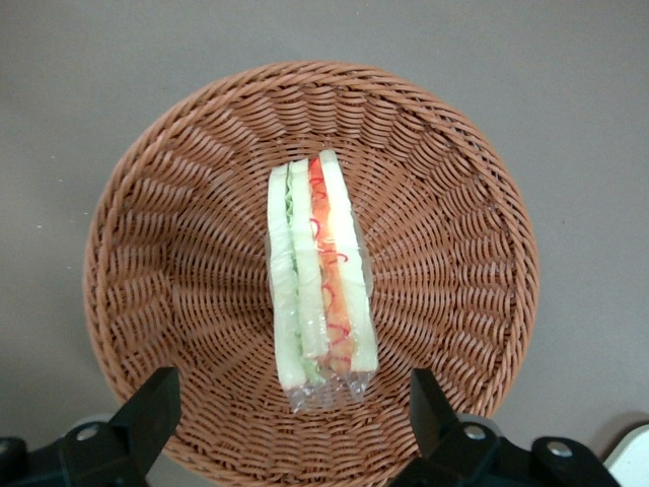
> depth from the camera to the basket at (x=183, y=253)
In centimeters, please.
28.6 cm
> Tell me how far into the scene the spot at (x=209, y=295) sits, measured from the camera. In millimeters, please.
290 mm
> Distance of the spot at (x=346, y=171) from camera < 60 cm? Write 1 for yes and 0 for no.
1
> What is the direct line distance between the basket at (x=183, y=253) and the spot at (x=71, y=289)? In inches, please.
3.8 in
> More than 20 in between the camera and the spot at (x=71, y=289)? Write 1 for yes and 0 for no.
0
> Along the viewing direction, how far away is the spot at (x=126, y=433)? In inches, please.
4.4 in
